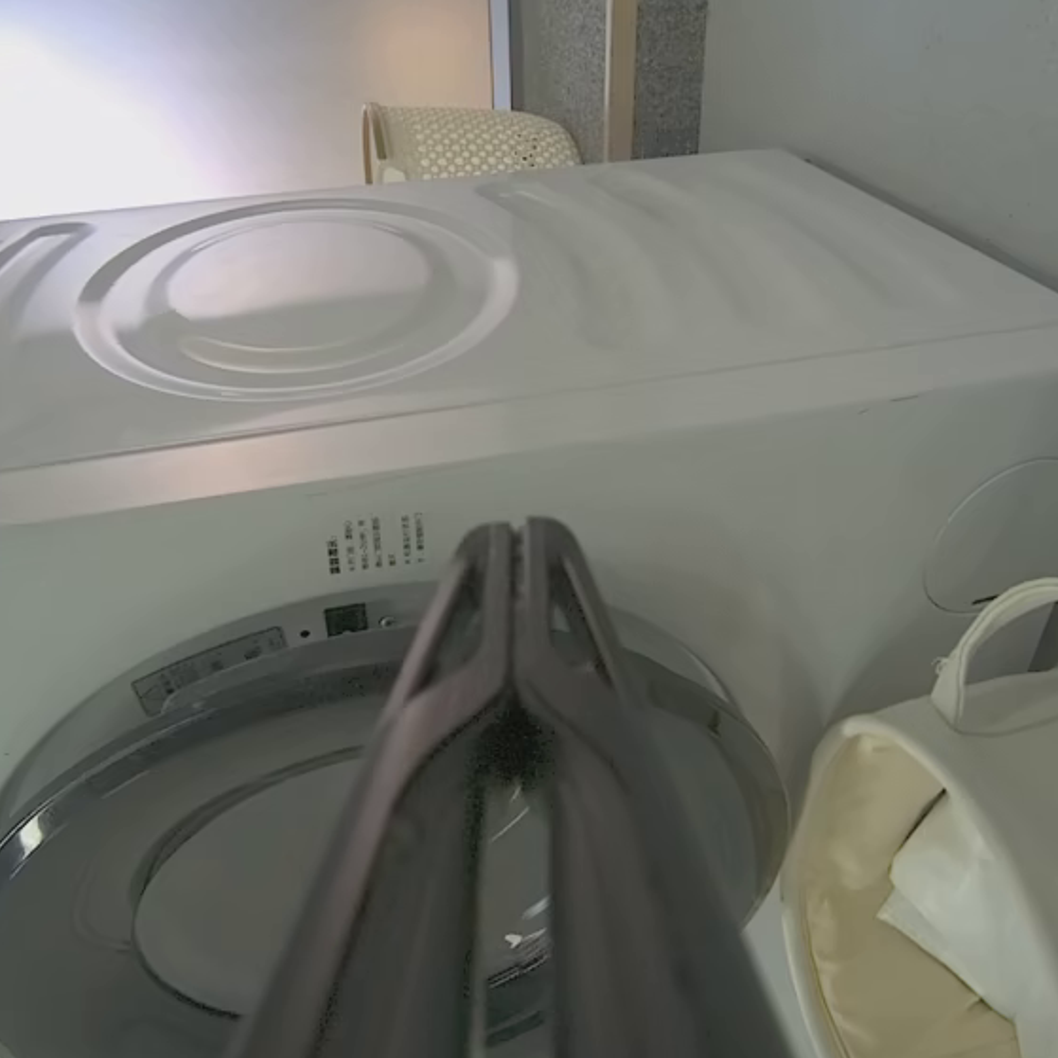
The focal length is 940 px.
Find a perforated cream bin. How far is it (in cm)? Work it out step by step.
Position in the image: (468, 142)
Edge pixels: (362, 142), (574, 142)
Apparent size = 574 − 362 = 212 px
Physical size ≈ 24.0 cm
Depth = focal length × physical size / apparent size = 940 × 24.0 / 212 = 106.4 cm
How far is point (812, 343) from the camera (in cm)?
53.3
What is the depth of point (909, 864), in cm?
63.6
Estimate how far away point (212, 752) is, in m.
0.44
